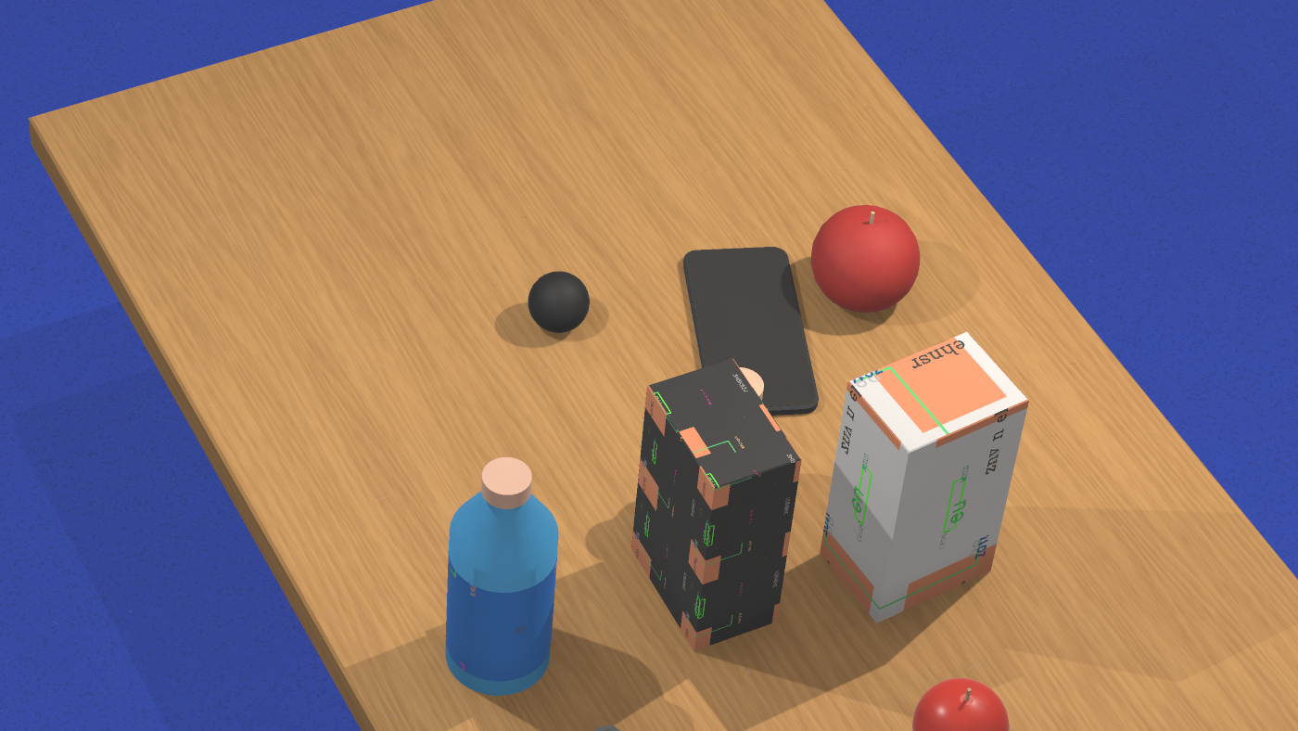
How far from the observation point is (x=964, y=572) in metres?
2.138

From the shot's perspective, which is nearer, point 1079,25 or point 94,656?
point 94,656

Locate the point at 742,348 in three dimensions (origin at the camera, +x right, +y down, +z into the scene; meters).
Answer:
(0.065, -0.012, 2.267)

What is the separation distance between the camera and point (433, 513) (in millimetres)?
2159

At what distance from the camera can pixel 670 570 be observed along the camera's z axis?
209.0cm

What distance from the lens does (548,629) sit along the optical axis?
204.4 cm

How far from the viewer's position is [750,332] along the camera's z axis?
89.70 inches

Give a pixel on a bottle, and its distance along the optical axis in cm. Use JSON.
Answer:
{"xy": [501, 583], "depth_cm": 197.9}

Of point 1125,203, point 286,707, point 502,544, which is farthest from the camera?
point 1125,203

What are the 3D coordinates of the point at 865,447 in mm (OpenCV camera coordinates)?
(135, 51, 2045)

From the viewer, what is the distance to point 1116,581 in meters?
2.158

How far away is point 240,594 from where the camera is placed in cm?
325.3

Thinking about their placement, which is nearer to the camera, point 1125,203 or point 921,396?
point 921,396

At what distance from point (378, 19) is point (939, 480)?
2.229 feet

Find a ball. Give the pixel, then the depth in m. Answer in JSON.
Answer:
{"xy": [558, 301], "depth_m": 2.246}

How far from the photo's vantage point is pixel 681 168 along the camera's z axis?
2.398m

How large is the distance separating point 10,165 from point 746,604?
5.837ft

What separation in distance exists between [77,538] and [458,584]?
53.82 inches

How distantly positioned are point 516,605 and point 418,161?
495mm
